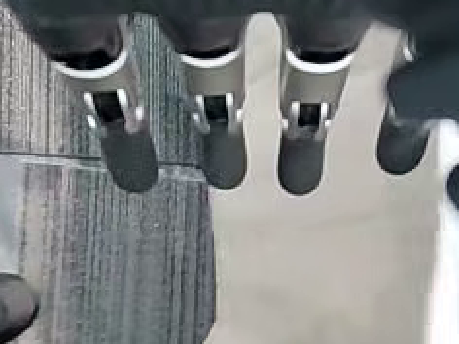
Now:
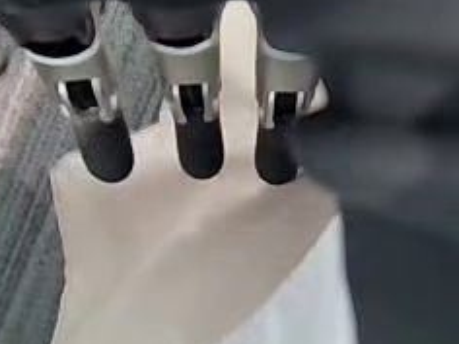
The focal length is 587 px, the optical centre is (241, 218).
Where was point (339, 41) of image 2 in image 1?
on the gripper
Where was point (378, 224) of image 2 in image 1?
on the gripper
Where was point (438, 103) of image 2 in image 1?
on the gripper
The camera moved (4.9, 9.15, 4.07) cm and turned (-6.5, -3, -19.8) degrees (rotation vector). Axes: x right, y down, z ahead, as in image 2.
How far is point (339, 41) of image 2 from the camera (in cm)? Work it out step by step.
Match in image 1: it moves with the camera, so can't triangulate
Depth ≈ 6.5 cm
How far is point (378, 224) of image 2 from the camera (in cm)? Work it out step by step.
Match in image 1: it moves with the camera, so can't triangulate
Depth ≈ 7.4 cm
